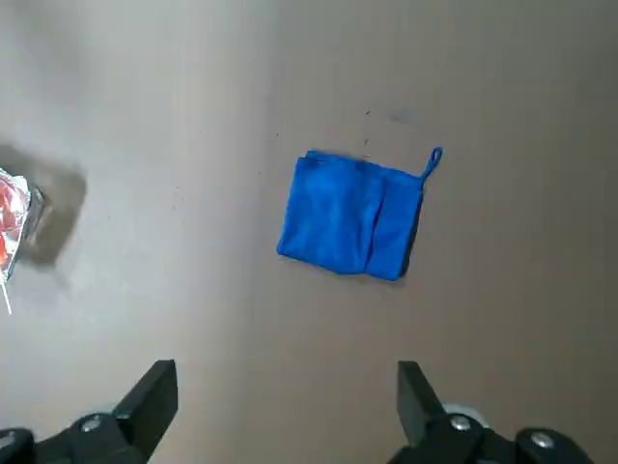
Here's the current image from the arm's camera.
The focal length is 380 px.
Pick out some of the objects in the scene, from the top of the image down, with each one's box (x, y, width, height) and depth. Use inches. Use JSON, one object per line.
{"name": "blue cloth", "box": [277, 147, 165, 133], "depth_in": 19.3}
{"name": "clear plastic package", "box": [0, 168, 43, 113], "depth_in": 20.1}

